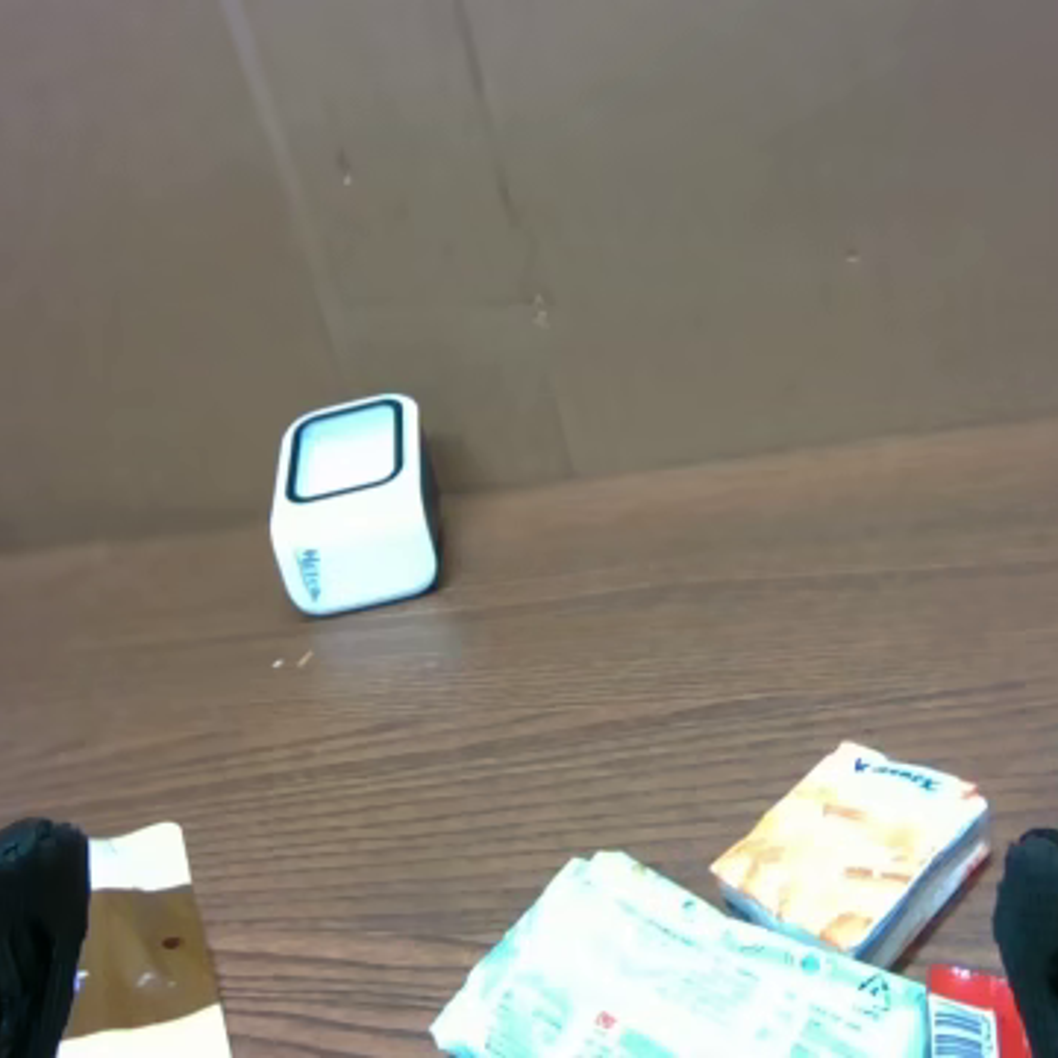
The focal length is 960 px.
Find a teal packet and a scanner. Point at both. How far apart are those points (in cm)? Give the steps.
Teal packet: at (689, 974), depth ≈ 26.2 cm
Scanner: at (354, 504), depth ≈ 54.0 cm
Offset in the image plane ≈ 20.1 cm
Depth offset = 54.0 - 26.2 = 27.8 cm
Distance = sqrt(offset in the image plane^2 + depth offset^2) = sqrt(20.1^2 + 27.8^2) = 34.3 cm
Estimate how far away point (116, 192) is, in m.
0.637
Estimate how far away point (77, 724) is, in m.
0.515
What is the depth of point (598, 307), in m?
0.600
